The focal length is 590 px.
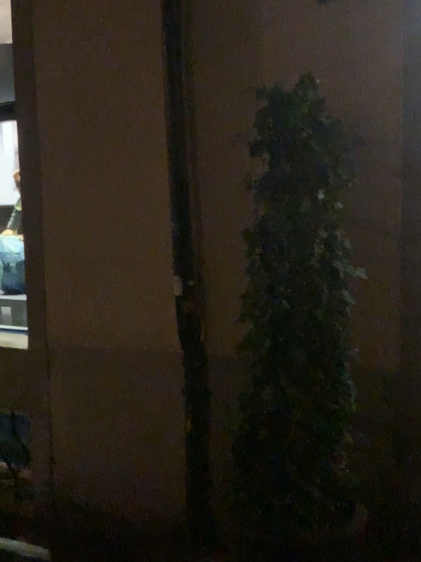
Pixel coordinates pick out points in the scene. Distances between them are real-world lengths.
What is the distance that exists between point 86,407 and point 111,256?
851 millimetres

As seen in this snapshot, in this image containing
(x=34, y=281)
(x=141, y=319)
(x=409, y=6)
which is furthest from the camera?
(x=34, y=281)

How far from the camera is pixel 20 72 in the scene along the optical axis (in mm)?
3163

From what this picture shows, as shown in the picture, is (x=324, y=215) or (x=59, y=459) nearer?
(x=324, y=215)

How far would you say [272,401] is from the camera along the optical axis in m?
2.23

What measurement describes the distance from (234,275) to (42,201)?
3.86 ft

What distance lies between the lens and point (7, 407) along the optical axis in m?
3.53

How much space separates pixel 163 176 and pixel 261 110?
2.54 ft

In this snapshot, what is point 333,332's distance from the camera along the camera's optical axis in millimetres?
2225

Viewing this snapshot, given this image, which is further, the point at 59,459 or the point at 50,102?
the point at 59,459

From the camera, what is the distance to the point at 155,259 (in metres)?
2.99

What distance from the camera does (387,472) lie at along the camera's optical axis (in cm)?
267

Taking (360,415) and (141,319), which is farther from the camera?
(141,319)

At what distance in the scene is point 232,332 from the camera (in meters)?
2.86

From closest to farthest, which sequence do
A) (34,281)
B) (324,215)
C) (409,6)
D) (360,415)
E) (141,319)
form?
1. (324,215)
2. (409,6)
3. (360,415)
4. (141,319)
5. (34,281)

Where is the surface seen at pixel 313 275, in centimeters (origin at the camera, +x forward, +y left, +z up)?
(221, -39, 2)

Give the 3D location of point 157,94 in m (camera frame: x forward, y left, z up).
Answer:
(2.88, 0.26, 0.92)

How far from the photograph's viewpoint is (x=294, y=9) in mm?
2595

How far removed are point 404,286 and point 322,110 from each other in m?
0.83

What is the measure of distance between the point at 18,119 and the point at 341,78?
5.79 feet

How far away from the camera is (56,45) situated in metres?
3.06

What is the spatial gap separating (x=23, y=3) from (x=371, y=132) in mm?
1974

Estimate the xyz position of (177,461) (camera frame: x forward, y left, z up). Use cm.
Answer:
(306, 17, -94)
